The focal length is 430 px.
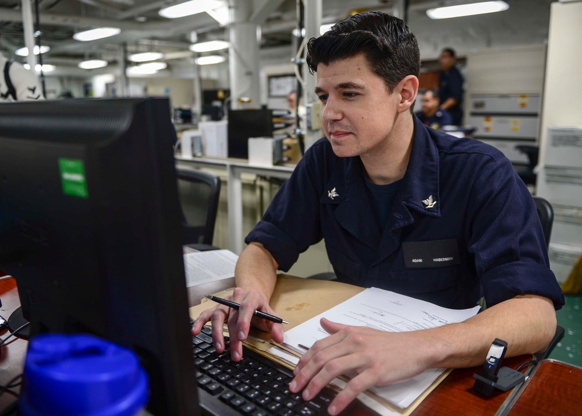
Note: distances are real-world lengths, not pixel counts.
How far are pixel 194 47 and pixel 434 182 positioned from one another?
6.98 m

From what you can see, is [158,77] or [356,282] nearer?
[356,282]

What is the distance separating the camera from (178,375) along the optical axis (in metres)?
0.44

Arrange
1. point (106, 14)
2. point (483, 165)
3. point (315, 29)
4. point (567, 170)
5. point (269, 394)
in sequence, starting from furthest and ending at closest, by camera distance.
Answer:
point (106, 14)
point (567, 170)
point (315, 29)
point (483, 165)
point (269, 394)

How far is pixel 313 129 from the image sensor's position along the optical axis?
7.87 ft

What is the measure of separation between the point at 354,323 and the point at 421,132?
570mm

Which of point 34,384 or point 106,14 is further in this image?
point 106,14

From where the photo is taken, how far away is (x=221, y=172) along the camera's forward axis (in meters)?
3.36

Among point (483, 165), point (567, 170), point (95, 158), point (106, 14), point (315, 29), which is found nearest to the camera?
point (95, 158)

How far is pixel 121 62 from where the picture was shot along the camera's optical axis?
353 inches

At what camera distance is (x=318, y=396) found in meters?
0.60

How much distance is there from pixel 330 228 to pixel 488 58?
5684 millimetres

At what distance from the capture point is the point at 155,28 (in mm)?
6629

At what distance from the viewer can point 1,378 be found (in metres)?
0.66

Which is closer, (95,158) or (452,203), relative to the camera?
(95,158)

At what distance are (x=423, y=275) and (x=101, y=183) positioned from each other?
838 millimetres

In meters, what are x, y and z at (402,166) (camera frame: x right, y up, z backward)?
(0.29, 0.11, -1.15)

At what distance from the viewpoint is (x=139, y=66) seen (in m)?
10.8

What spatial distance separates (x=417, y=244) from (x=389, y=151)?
10.0 inches

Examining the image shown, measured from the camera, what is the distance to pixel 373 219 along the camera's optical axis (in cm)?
112

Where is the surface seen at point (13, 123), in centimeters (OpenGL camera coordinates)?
(-34, 10, -54)

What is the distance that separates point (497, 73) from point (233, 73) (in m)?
3.67

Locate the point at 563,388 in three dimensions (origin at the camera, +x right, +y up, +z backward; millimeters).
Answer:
(418, -276, -665)
